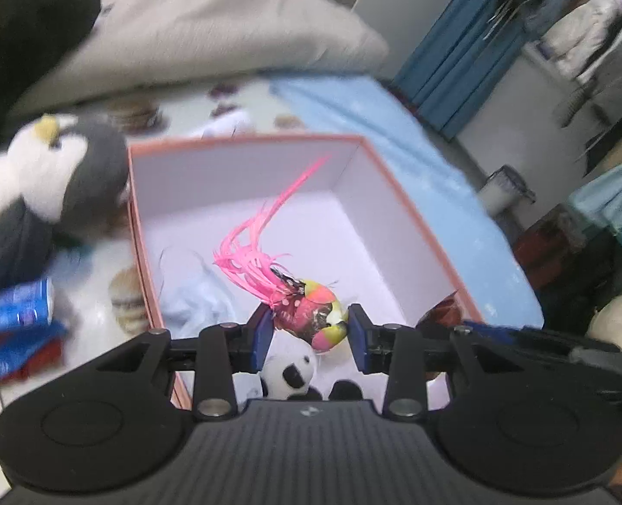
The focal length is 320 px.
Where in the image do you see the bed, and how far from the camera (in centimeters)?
(398, 137), 68.1 centimeters

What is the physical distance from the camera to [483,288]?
1.774ft

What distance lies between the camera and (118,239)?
13.17 inches

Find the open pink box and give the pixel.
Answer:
(242,144)

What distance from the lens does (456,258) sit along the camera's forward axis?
0.549 meters

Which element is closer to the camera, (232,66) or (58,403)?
(58,403)

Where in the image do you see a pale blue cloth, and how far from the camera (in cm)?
(195, 302), 33.7 cm

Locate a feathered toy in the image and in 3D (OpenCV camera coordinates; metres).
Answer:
(307, 310), at (-0.001, 0.026, 0.142)

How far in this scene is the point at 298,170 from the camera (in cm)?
41.6

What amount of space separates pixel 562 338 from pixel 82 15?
622 millimetres

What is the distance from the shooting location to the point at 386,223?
1.384ft

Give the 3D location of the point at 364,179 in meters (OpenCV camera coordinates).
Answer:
(0.074, -0.100, 0.438)

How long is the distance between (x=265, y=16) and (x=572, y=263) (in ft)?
5.338

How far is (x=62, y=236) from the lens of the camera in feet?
0.982

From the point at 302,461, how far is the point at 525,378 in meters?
0.057

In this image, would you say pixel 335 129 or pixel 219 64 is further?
pixel 335 129

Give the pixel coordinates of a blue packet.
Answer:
(8,310)

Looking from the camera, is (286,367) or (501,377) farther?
(286,367)

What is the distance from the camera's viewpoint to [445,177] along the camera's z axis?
67.6 centimetres

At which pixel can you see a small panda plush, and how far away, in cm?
[290,373], 28.0 cm

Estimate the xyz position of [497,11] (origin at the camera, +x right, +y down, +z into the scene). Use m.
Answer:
(1.028, -1.297, 1.171)

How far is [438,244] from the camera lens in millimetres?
356

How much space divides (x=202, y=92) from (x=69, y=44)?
0.910 ft
